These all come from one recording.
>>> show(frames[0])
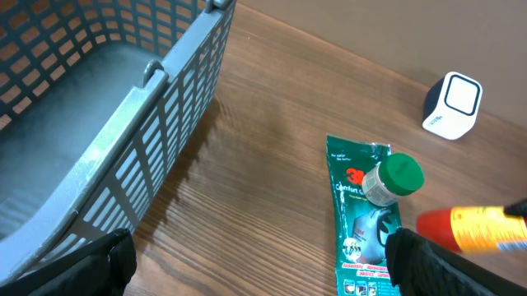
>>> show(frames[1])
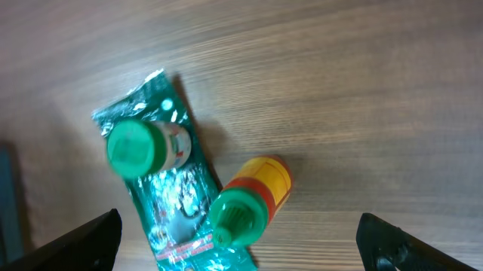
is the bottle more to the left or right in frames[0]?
right
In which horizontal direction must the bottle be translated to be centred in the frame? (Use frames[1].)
right
